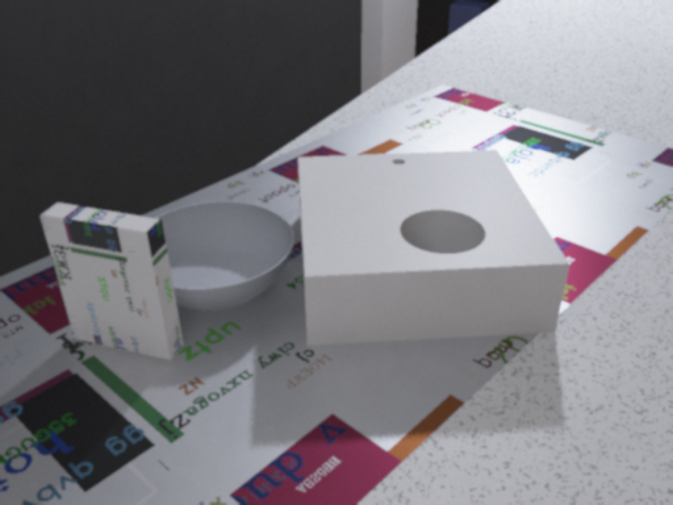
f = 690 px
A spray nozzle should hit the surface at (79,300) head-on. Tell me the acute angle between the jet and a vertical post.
About 90 degrees

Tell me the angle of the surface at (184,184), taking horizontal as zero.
About 90 degrees

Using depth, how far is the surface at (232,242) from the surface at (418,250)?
About 5.7 inches

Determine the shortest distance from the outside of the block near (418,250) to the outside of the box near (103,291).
About 2.7 inches

